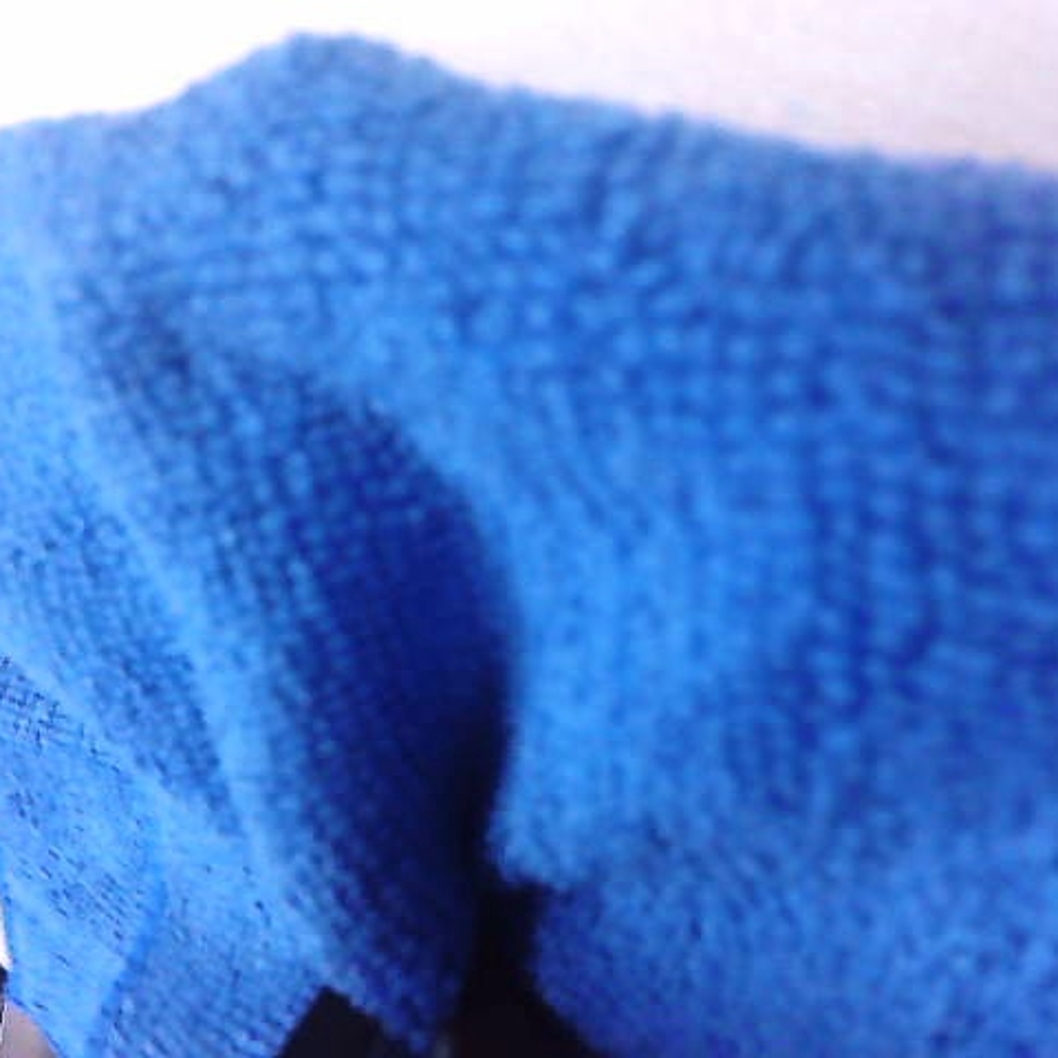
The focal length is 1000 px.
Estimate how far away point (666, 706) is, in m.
0.07
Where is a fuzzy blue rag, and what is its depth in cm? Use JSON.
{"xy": [684, 552], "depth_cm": 6.7}
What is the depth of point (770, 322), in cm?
6.1
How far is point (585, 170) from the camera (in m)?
0.06
